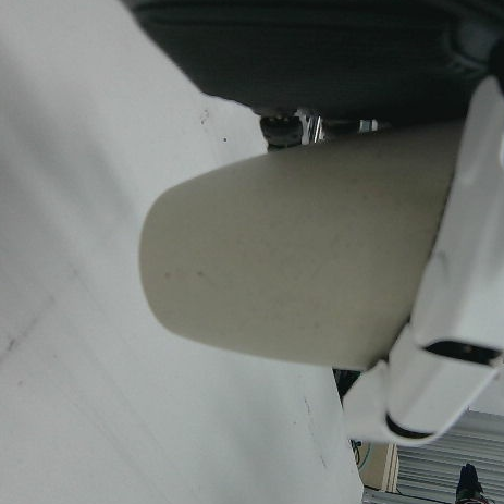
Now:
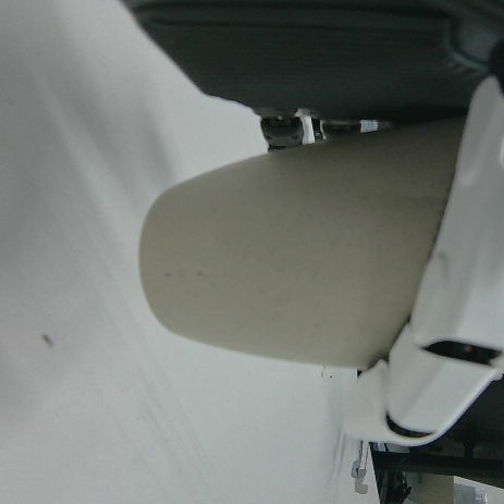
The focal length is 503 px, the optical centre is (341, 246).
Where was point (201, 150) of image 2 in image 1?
out of view
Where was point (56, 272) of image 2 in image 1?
out of view
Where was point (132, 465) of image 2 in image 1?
out of view
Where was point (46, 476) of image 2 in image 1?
out of view
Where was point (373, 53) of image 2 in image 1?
on the gripper
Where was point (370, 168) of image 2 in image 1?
moved
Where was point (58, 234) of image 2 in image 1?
out of view
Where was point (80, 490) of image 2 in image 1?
out of view
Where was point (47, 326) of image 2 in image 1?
out of view
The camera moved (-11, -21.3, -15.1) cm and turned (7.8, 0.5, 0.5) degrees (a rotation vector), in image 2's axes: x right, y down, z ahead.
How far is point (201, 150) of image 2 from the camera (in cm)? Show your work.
In image 1: out of view, so can't triangulate
Depth by eye ≈ 36.5 cm
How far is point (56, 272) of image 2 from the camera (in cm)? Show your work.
In image 1: out of view, so can't triangulate
Depth by eye ≈ 24.0 cm
